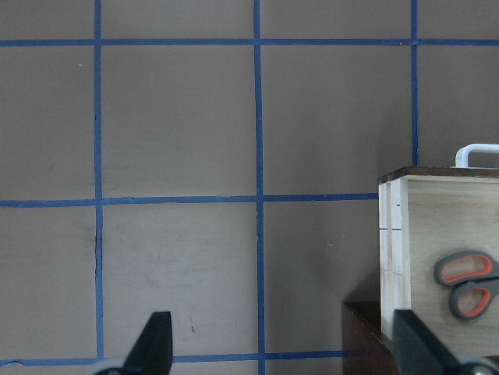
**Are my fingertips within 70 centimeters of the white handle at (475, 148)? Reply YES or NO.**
YES

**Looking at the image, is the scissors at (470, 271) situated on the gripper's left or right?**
right

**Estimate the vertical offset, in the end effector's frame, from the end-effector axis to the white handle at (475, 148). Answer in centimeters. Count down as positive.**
-7.7

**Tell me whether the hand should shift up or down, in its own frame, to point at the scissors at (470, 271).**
down

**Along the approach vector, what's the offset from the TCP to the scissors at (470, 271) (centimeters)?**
26.9

